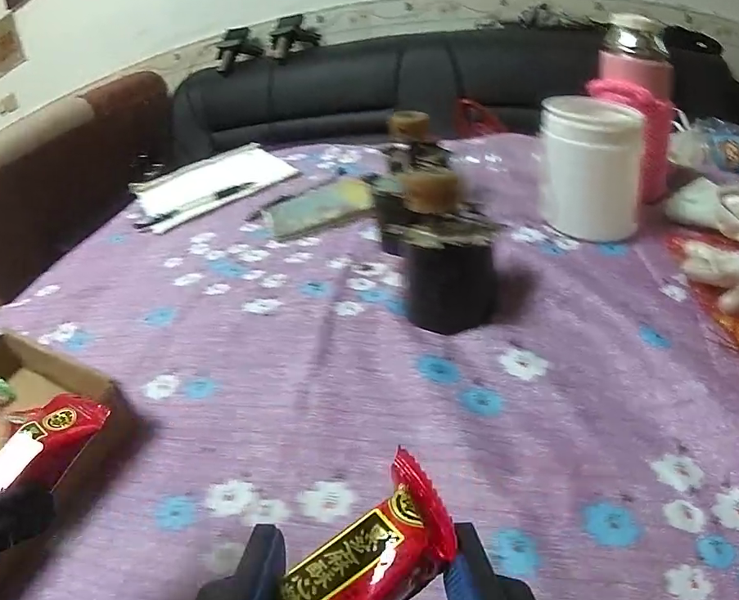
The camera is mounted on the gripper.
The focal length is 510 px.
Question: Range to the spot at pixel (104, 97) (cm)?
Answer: Its depth is about 148.6 cm.

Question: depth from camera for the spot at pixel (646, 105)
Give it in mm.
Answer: 381 mm from the camera.

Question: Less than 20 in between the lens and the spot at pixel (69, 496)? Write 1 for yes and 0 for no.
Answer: 1

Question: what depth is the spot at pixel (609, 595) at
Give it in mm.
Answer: Approximately 157 mm.

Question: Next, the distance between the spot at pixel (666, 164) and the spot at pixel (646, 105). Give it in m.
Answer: My estimate is 0.073 m.

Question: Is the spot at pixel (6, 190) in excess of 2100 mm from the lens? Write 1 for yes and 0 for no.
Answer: 0

